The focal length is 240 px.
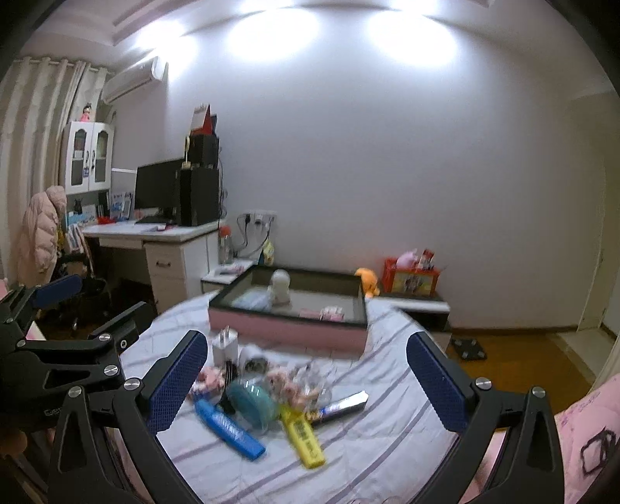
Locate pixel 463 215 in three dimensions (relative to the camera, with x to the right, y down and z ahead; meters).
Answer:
(1.069, -0.341, 1.335)

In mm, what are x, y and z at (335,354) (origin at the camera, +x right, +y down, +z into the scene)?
(49, 145, 369)

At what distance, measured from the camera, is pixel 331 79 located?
121.5cm

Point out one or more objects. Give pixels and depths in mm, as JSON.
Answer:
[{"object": "pink tray", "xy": [287, 330], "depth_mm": 384}, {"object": "round table", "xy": [388, 446], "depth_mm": 197}]

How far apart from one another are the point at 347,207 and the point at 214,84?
54.54 inches

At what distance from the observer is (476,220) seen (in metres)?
1.323

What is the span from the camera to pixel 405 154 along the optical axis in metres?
1.299

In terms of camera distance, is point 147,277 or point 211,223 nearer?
point 211,223

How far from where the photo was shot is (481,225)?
4.347 feet

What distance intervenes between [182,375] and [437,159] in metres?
1.660

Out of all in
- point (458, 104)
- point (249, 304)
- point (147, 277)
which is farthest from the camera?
point (147, 277)

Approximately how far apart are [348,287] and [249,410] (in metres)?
0.406

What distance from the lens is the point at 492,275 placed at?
4.591 feet

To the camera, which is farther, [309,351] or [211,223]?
[211,223]

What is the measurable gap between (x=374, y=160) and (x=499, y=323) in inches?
66.03

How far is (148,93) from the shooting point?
4.593 feet

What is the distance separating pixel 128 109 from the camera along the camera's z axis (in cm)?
147.1

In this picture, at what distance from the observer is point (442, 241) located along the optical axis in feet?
4.640
